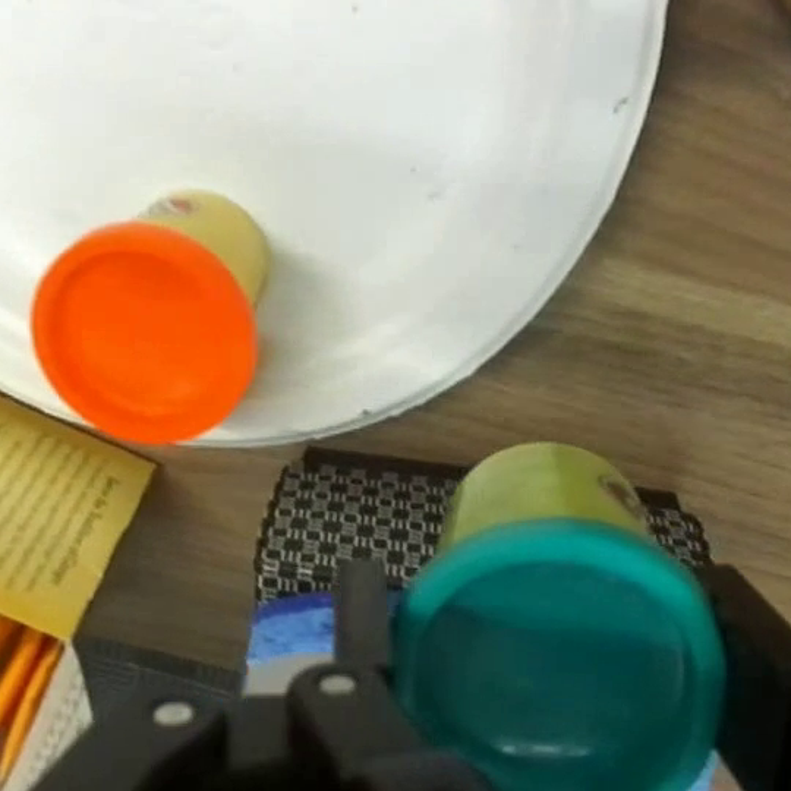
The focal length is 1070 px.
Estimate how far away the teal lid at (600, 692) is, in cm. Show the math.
Physical size ≈ 4.9 cm
Opposite edges: (443, 552), (696, 777)
Size in pixels = √((696 - 443)² + (777 - 552)²) = 339 px
Distance = focal length · physical size / size in pixels = 1070 · 4.9 / 339 = 15.5 cm
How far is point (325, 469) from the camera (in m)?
0.30
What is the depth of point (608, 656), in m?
0.16
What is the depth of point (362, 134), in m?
0.26
